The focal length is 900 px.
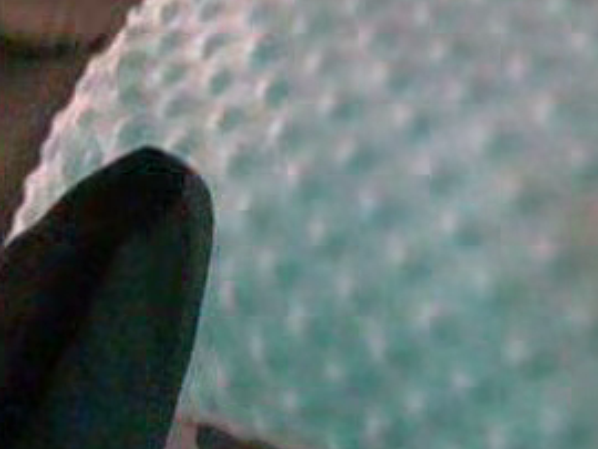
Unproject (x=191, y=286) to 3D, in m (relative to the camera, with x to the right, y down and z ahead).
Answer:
(-0.011, 0.007, 0.100)

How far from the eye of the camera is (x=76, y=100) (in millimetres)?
301

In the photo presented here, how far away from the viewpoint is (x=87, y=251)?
0.08 metres

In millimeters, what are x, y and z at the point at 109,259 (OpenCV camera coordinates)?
(-16, 3, 79)

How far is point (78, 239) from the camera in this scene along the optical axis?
3.17 inches

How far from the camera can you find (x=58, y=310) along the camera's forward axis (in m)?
0.07

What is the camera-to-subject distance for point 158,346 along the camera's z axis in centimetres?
8.7

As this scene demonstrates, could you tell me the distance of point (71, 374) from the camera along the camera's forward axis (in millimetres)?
70

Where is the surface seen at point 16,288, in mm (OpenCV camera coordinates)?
(-22, 5, 75)

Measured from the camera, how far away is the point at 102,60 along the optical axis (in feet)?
1.00

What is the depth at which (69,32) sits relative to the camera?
497 millimetres

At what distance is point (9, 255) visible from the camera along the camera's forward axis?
0.08 m
